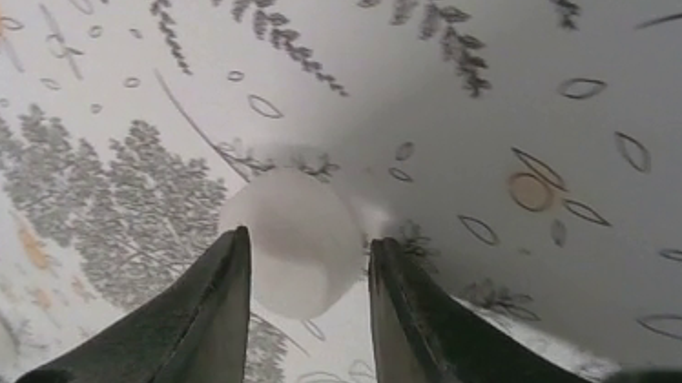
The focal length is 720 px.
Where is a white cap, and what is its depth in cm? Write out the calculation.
Pixel: (294, 239)
Opposite edges: (268, 173), (326, 310)
Span in pixels = √((326 - 268)² + (310 - 173)²) = 149 px
Physical span ≈ 3.3 cm
Distance from the camera = focal length × physical span / span in pixels = 720 × 3.3 / 149 = 15.9 cm
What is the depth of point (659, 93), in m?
0.10
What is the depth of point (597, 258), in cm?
12.0
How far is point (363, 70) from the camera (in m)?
0.13
